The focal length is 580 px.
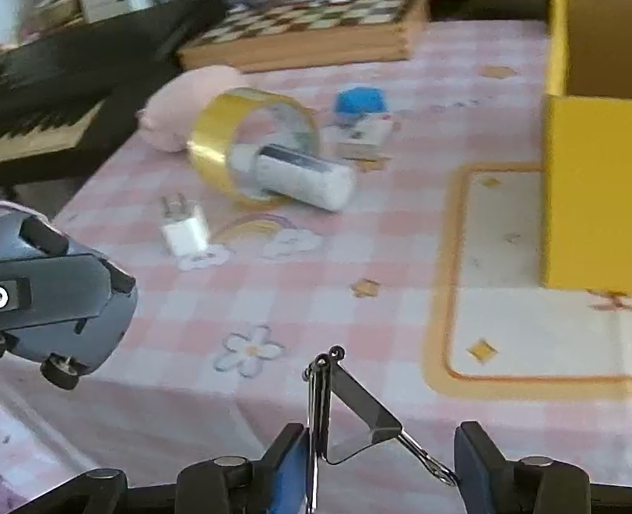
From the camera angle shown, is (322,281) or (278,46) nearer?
(322,281)

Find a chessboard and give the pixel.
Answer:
(312, 22)

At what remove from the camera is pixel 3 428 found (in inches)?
17.90

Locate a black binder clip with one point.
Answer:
(359, 420)

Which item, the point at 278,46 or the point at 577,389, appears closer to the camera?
the point at 577,389

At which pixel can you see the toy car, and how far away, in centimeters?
(24, 244), 15.4 centimeters

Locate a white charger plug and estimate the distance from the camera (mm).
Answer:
(184,225), 403 mm

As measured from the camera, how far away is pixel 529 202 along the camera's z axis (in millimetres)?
375

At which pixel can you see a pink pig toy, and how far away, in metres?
[195,93], 0.495 metres

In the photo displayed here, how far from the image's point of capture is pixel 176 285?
1.283 ft

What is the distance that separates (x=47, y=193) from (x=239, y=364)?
110.8cm

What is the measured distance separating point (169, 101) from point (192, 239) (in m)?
0.168

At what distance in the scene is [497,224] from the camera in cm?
36.5

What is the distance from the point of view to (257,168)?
0.425m

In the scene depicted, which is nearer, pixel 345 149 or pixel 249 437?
pixel 249 437

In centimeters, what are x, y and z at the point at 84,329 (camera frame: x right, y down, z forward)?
(-7.0, 2.1, 16.4)

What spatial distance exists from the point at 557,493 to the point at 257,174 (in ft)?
1.221

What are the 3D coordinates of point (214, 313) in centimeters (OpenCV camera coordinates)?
(-6.4, 3.5, 36.1)

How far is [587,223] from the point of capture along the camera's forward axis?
273mm

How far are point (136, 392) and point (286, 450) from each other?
25.2 cm

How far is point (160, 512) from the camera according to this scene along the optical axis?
8.4 centimetres

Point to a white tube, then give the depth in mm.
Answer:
(304, 174), 403 mm

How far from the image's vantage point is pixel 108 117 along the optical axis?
64.8 centimetres
